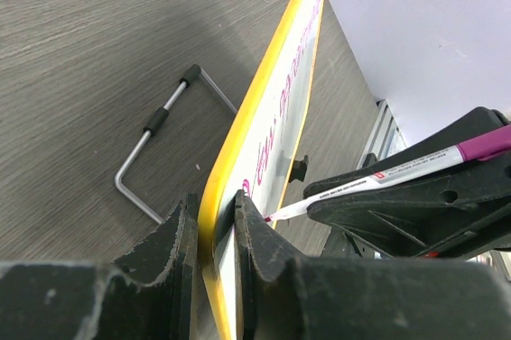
> What's the approach distance from the fingertips to the marker near (491, 143) (cm)?
4.5 centimeters
> hmm, the marker near (491, 143)... left of my hand or right?
right
